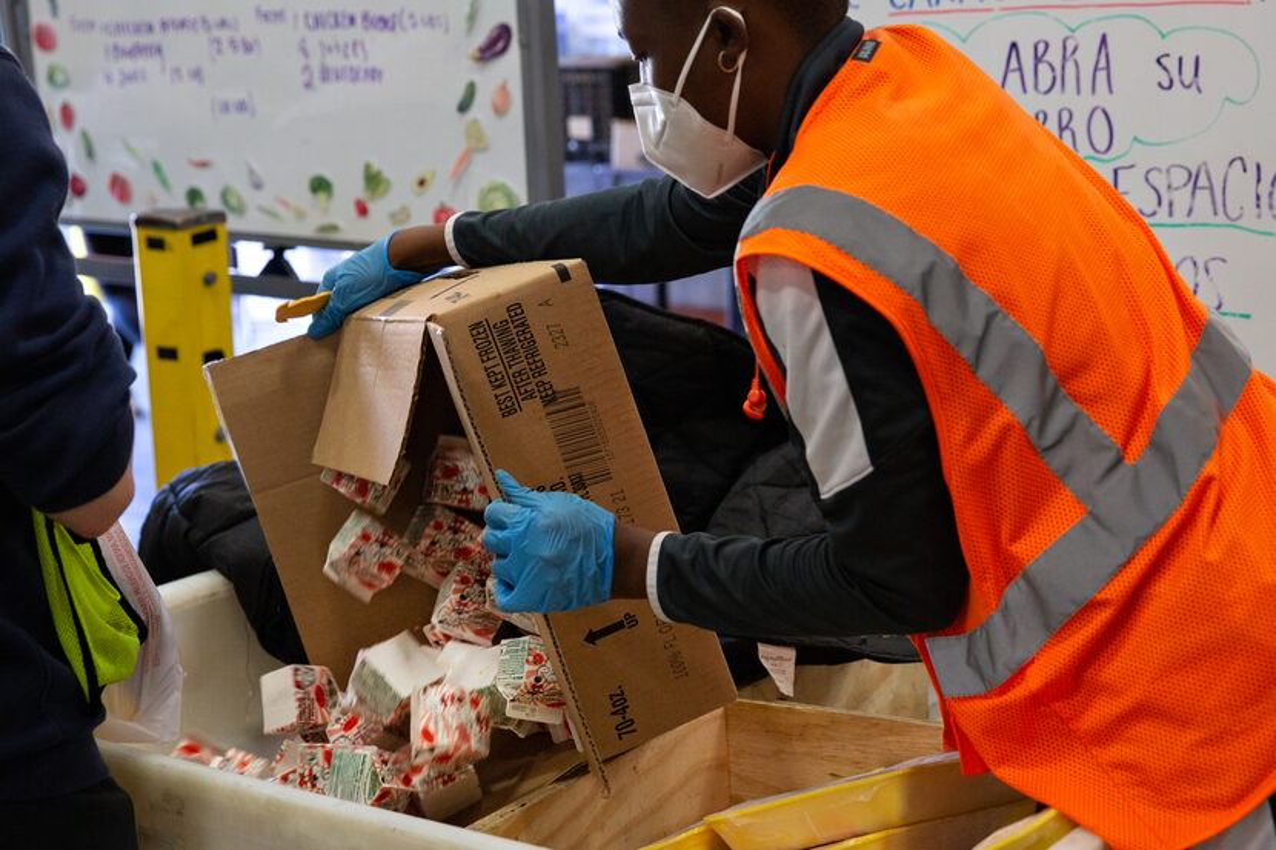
Hey, how wide's the blue latex glove at (549, 549)?
A) 0.05 m B) 0.07 m C) 0.11 m D) 0.17 m
=> C)
What's the depth of the white plastic bag in this frame?
A) 0.98 m B) 1.94 m C) 0.50 m D) 3.83 m
=> B)
Measure the gray reflective stripe on vest at (1041, 421) to the cardboard box at (512, 423), straight line.
A) 0.25 m B) 0.06 m C) 0.12 m D) 0.53 m
=> D)
nearer the camera? the cardboard box or the gray reflective stripe on vest at (1041, 421)
A) the cardboard box B) the gray reflective stripe on vest
=> B)
